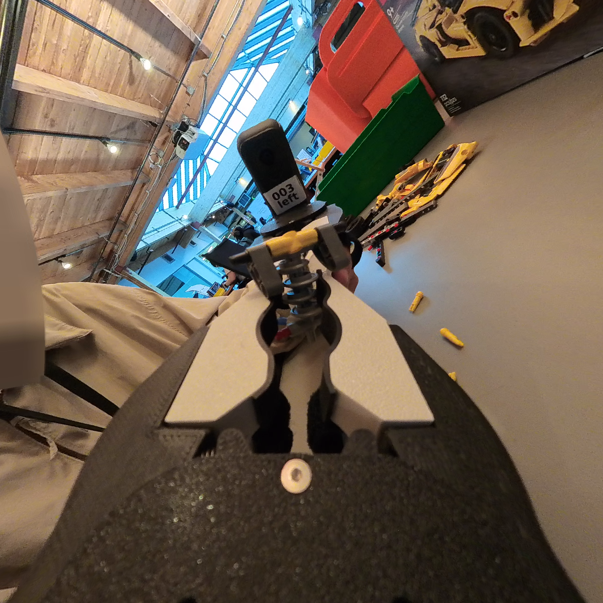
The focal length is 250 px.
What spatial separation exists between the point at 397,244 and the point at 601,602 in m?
0.320

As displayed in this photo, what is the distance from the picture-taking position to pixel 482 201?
0.849 feet

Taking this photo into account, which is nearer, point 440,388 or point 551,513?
point 440,388

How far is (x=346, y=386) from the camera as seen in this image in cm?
7.2

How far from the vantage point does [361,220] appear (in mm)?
479

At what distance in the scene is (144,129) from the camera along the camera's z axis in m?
4.320

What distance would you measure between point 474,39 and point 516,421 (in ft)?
1.569

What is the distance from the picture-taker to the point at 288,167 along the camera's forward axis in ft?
0.808

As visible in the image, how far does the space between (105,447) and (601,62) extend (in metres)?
0.465

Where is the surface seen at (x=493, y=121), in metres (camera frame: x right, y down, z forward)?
(0.262, -0.246, 0.346)

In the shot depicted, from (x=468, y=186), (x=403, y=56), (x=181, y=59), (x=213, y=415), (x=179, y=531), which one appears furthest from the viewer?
(x=181, y=59)

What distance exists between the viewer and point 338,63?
2.017 feet

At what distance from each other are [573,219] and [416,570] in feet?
0.753

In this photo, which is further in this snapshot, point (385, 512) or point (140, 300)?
point (140, 300)

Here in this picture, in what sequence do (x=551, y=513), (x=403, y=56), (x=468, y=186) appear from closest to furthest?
(x=551, y=513), (x=468, y=186), (x=403, y=56)

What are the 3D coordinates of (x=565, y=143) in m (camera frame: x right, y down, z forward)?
(0.225, -0.135, 0.215)

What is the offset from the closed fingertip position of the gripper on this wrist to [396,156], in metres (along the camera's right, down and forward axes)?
(0.198, -0.286, 0.374)

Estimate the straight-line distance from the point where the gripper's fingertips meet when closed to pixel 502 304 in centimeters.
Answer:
13.9

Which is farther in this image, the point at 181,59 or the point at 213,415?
the point at 181,59

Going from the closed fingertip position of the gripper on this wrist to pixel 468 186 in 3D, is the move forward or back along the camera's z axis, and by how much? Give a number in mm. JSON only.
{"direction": "forward", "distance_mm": 145}

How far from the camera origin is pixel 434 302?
222 mm

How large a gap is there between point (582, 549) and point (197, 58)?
5843 mm

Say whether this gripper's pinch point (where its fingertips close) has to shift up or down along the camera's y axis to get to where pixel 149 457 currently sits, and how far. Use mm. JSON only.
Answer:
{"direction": "down", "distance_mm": 50}

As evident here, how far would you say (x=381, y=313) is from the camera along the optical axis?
27.6 centimetres

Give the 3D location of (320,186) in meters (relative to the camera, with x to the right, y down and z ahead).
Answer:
(0.056, -0.342, 0.750)

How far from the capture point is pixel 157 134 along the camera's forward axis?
4123 millimetres
